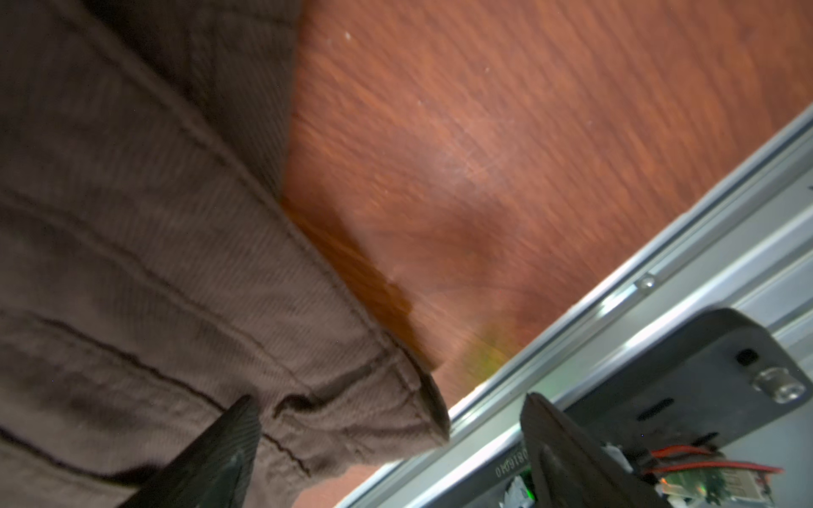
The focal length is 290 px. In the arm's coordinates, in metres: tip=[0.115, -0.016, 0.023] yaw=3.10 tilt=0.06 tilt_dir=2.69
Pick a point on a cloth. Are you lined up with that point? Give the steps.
Cloth: at (173, 304)
Where the gripper would land: (388, 410)
Error right in the image ≈ -0.058 m
Error up in the image ≈ 0.040 m
Image right, in the arm's axes = (cos(yaw), sin(yaw)) = (cos(3.10), sin(3.10)) = (-0.999, 0.042)
Image up, in the arm's axes = (-sin(yaw), cos(yaw)) = (-0.042, -0.999)
Move = error right × image right + error up × image up = -0.058 × (-0.999, 0.042) + 0.040 × (-0.042, -0.999) = (0.056, -0.042) m
Goal = tip + move = (0.115, -0.016) + (0.056, -0.042) = (0.171, -0.058) m
Length of the move = √(0.056² + (-0.042)²) = 0.070 m
Lined up (within 0.02 m)? 0.070 ≥ 0.02, so no
